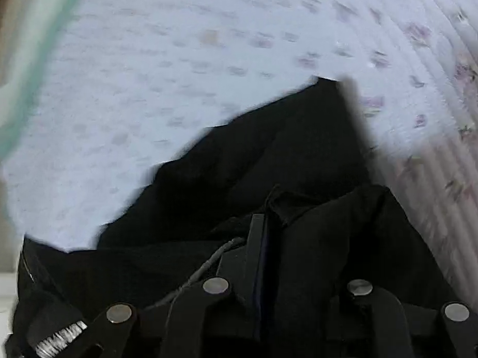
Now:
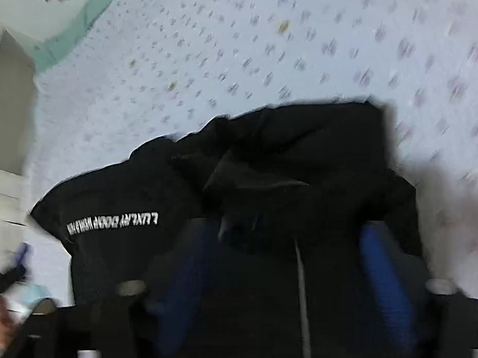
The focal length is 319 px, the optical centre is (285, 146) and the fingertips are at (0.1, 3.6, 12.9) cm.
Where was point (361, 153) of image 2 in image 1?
[328, 143]
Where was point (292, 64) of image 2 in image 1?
[230, 72]
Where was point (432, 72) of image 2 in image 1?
[384, 25]
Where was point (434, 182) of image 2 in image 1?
[431, 148]
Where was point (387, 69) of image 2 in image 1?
[332, 40]
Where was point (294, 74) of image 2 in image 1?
[236, 81]
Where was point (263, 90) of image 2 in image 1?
[209, 110]
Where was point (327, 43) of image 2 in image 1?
[260, 37]
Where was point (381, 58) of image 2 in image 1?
[322, 31]
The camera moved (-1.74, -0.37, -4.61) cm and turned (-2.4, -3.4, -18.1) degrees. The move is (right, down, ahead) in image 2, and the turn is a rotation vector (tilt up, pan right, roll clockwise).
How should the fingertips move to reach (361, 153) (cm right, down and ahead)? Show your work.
Match in image 1: (328, 143)
Lens distortion: too large to triangulate
Depth by eye ≈ 22.7 cm
Right of the camera = (x - centre x) × depth / focal length = (361 - 285) × 22.7 / 319 = 5.4 cm
Down from the camera = (y - centre y) × depth / focal length = (153 - 146) × 22.7 / 319 = 0.5 cm
From the fingertips = (right, down, depth) - fingertips = (5.4, 0.5, 22.7) - (0.1, 3.6, 12.9) = (5.3, -3.1, 9.8) cm
Between the fingers? no
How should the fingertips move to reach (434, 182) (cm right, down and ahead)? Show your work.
Match in image 1: (431, 148)
Lens distortion: too large to triangulate
Depth by eye ≈ 23.5 cm
Right of the camera ≈ 12.0 cm
Down from the camera ≈ 2.9 cm
From the fingertips = (right, down, depth) - fingertips = (12.0, 2.9, 23.5) - (0.1, 3.6, 12.9) = (11.9, -0.7, 10.6) cm
Between the fingers? no
